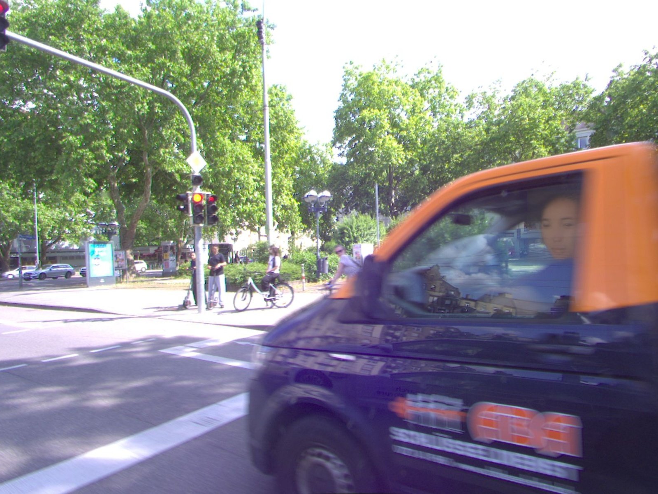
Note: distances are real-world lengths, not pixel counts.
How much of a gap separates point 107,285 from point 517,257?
2498 cm

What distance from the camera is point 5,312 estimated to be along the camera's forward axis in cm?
1393

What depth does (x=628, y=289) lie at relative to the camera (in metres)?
1.37

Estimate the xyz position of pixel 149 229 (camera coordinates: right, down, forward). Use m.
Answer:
(-29.49, -2.80, 68.80)

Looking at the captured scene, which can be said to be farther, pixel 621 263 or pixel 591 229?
pixel 591 229

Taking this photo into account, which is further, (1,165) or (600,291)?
(1,165)

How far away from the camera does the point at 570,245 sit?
1678 mm

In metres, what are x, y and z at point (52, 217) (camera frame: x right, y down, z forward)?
(-33.38, -3.33, 51.25)

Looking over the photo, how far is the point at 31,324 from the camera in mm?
10600

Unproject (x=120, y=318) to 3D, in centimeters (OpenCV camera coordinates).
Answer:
(-550, 184, 1105)

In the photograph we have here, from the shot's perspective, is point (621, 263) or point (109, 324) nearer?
point (621, 263)

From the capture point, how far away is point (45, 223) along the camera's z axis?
49893mm

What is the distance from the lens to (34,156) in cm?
2755

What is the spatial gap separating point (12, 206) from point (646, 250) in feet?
205

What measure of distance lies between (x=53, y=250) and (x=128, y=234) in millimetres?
54223

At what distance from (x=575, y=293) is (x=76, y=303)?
1657cm

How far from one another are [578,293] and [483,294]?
685 mm

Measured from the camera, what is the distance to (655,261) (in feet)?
4.42

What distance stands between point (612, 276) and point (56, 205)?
70875 mm

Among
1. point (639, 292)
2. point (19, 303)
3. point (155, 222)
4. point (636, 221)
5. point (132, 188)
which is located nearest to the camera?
point (639, 292)

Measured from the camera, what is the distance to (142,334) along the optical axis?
341 inches

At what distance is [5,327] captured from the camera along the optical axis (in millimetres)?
10230

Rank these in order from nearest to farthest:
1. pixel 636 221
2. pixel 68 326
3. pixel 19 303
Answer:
1. pixel 636 221
2. pixel 68 326
3. pixel 19 303
